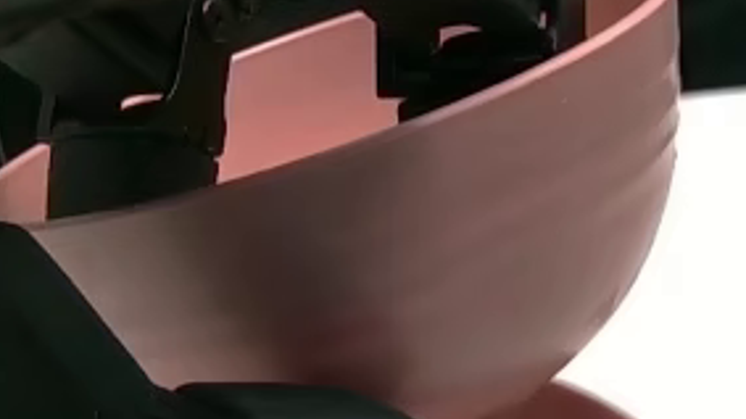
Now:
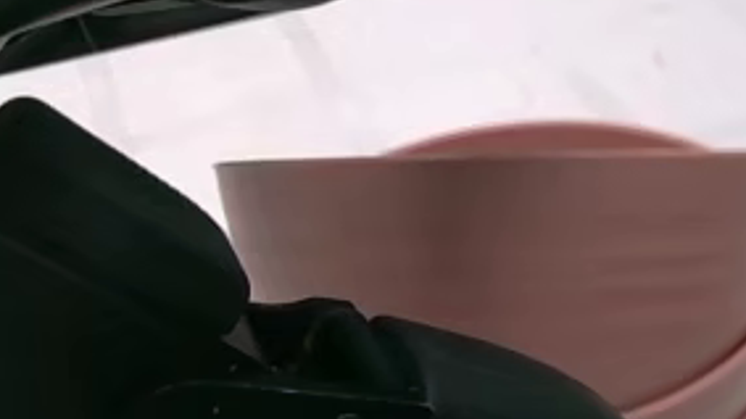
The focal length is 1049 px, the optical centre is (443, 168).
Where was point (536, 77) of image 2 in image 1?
hidden
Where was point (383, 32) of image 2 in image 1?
hidden
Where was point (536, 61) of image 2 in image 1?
hidden
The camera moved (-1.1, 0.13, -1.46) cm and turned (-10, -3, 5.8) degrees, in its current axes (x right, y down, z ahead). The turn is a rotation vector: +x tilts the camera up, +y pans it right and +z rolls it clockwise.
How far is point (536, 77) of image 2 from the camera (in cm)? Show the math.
In image 1: hidden, so can't triangulate
Depth ≈ 44.2 cm
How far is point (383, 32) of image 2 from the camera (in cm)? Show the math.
In image 1: hidden, so can't triangulate
Depth ≈ 48.2 cm
